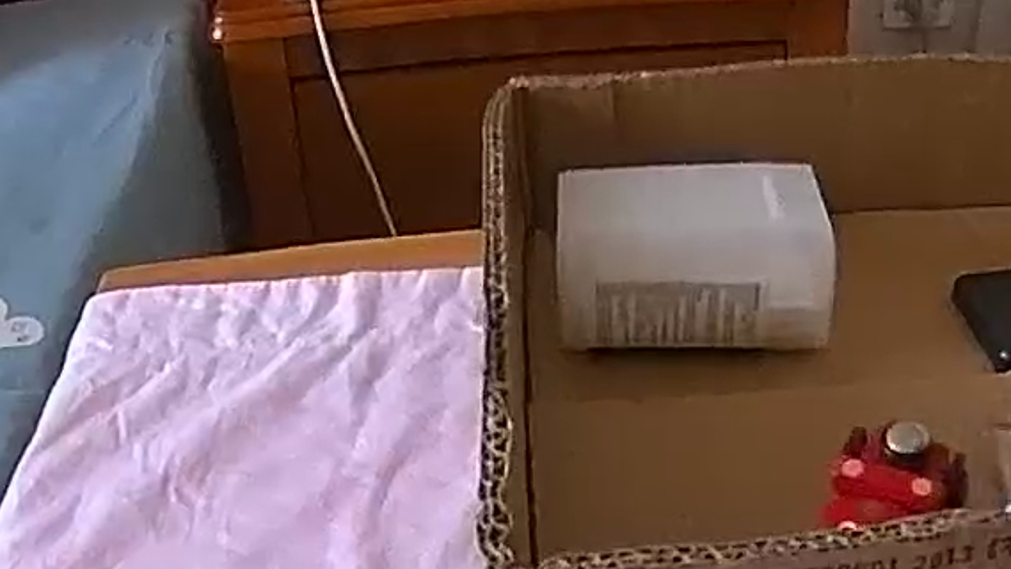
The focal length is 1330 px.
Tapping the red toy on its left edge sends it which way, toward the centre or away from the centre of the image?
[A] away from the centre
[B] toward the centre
[A]
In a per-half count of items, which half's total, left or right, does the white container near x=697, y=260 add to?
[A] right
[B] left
[A]
